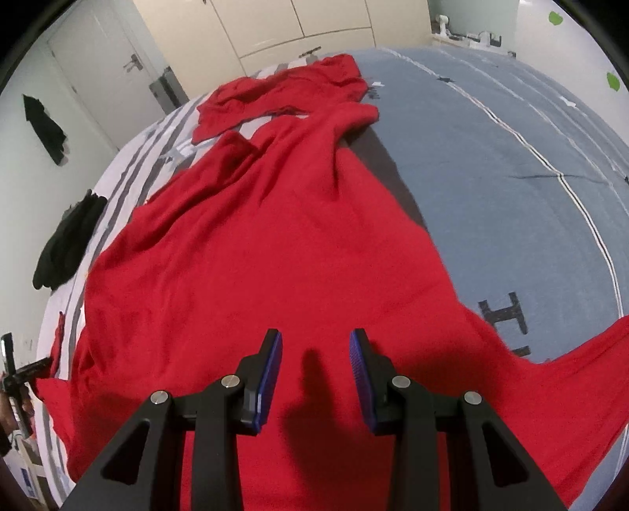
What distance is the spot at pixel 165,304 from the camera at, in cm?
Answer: approximately 21.2 cm
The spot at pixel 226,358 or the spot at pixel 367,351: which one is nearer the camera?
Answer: the spot at pixel 367,351
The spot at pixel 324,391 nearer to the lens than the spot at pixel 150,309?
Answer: yes
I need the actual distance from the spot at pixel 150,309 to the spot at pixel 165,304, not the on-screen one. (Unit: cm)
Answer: approximately 2.6 cm
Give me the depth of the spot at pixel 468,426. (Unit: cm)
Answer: approximately 5.0 cm
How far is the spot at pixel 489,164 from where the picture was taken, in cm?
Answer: approximately 20.4 cm
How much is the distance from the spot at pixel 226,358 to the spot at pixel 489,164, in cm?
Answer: approximately 33.1 cm
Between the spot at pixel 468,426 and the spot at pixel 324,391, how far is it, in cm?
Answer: approximately 10.0 cm
